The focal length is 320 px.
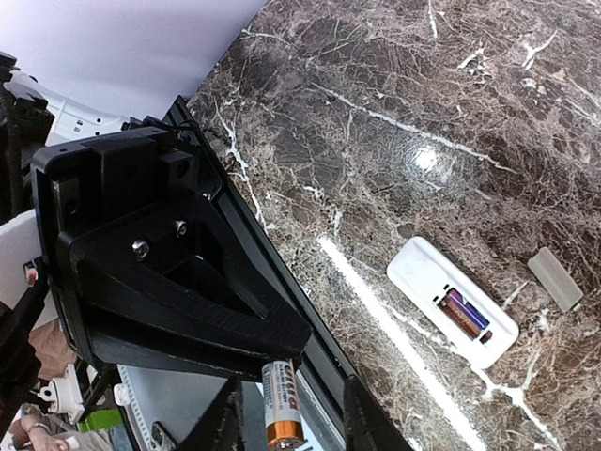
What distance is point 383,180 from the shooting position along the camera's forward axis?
12.63 inches

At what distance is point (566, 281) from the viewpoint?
19.4 cm

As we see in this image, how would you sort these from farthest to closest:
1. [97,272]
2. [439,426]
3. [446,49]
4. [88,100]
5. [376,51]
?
[88,100], [376,51], [446,49], [439,426], [97,272]

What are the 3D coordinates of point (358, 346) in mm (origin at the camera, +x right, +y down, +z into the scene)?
(67, 120, 304)

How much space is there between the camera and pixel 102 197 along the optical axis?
0.10 m

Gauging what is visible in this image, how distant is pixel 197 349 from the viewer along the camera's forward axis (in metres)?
0.10

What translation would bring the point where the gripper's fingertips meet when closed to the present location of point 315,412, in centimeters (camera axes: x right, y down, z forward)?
(2.6, 15.2, 21.8)

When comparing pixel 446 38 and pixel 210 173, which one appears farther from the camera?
pixel 210 173

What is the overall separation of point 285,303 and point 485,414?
0.24m

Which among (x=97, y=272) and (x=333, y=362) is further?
(x=333, y=362)

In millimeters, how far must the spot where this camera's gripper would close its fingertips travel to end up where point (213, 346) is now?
31

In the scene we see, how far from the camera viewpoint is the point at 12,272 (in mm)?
83

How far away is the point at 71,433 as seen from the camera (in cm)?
61.9

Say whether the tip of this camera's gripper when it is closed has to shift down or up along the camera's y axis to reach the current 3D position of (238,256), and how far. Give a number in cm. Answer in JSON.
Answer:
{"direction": "up", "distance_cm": 4.0}

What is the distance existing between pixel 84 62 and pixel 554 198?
726 millimetres

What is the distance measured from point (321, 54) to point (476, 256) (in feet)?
1.09

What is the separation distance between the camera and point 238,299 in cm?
12.4

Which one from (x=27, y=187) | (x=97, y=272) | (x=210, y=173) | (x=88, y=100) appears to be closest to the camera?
(x=97, y=272)

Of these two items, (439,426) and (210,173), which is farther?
(210,173)

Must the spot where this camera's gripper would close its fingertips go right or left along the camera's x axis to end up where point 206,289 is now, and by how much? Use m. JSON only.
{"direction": "left", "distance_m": 0.037}

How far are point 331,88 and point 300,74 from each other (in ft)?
0.22

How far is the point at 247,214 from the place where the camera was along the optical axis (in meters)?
0.43

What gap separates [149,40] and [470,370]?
27.30 inches

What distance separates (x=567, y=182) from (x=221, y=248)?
11.27 inches

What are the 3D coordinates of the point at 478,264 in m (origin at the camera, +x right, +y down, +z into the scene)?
(0.165, 0.034, 0.250)

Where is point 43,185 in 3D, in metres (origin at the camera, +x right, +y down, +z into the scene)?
(-0.084, -0.014, 0.086)

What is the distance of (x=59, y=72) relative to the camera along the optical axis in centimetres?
45.0
